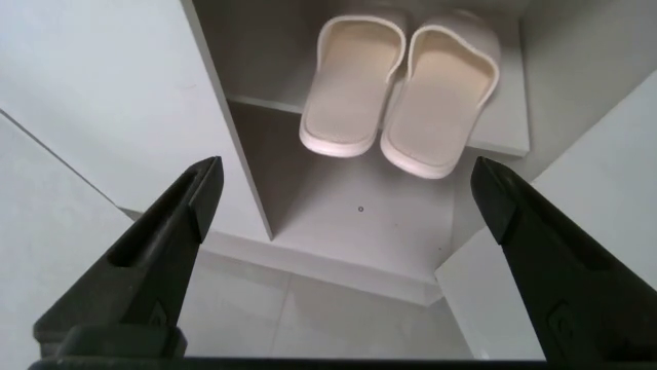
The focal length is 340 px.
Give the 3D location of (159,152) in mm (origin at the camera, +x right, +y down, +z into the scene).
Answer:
(-190, -34, 375)

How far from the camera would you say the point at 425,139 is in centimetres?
33.3

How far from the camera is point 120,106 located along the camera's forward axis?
0.317m

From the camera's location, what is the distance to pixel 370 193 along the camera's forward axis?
0.587 meters

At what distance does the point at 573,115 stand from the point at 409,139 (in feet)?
0.439

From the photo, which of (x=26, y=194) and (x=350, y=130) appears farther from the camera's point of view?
(x=26, y=194)

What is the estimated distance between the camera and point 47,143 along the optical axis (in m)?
0.416

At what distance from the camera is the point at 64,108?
1.123 feet

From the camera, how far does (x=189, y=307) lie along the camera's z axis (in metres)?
0.652

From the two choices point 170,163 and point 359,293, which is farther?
point 359,293

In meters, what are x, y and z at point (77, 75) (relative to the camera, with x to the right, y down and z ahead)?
(-0.223, -0.095, 0.293)

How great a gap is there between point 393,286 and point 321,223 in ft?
0.696

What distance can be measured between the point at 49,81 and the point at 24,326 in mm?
563

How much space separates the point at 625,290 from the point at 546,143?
26.1 centimetres

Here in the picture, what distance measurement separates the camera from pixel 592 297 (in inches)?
2.73

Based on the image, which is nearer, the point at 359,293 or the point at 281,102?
the point at 281,102

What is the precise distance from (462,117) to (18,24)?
0.395 m

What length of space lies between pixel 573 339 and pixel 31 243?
3.035ft

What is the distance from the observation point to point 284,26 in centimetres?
42.9

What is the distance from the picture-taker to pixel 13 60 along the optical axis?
0.295 metres

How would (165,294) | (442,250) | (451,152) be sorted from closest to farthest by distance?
(165,294) < (451,152) < (442,250)

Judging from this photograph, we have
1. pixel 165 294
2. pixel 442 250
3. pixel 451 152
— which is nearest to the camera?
pixel 165 294

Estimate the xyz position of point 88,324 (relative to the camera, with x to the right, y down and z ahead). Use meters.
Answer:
(-0.046, 0.027, 0.063)
